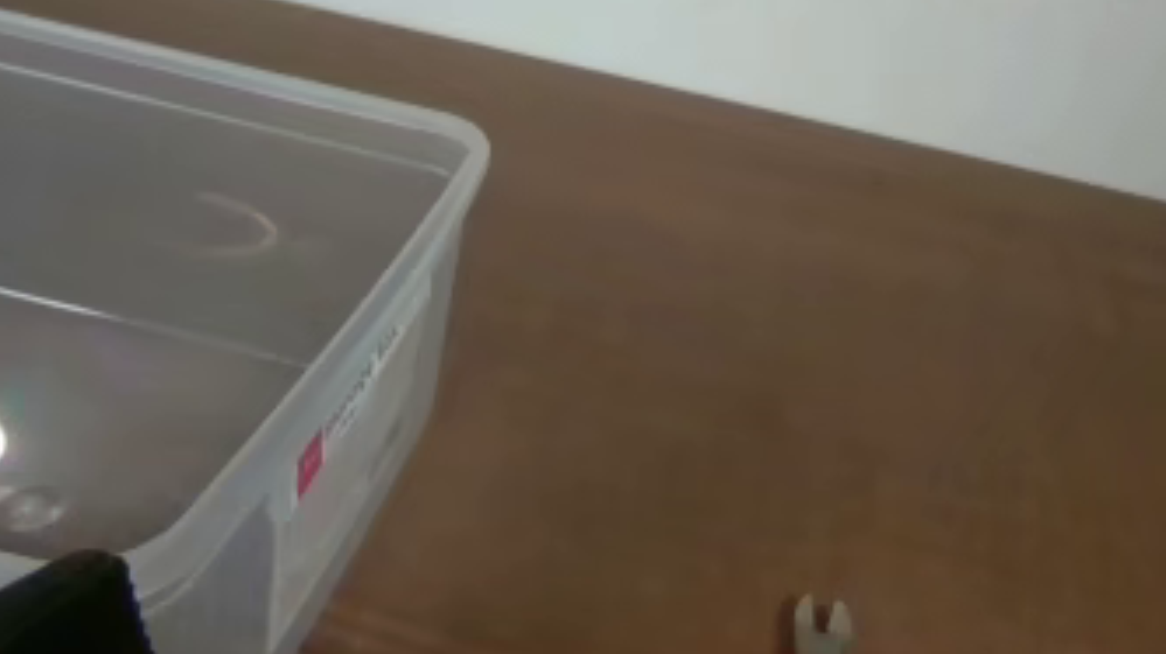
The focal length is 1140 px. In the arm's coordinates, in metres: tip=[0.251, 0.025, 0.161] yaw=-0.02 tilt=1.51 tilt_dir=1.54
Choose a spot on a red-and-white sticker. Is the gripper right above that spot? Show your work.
Red-and-white sticker: pixel (316, 456)
Going straight down, the gripper lands: below the image
Gap right in the image ≈ -0.063 m
Gap up in the image ≈ 0.121 m
Image right, in the arm's axes = (cos(yaw), sin(yaw)) = (cos(-0.02), sin(-0.02)) = (1.000, -0.020)
Image up, in the arm's axes = (-sin(yaw), cos(yaw)) = (0.020, 1.000)
Move = gap right × image right + gap up × image up = -0.063 × (1.000, -0.020) + 0.121 × (0.020, 1.000) = (-0.061, 0.122) m
New position = tip + move = (0.251, 0.025) + (-0.061, 0.122) = (0.190, 0.147) m
Distance to move = √((-0.061)² + 0.122²) = 0.136 m
Lined up (within 0.02 m)? 0.136 ≥ 0.02, so no
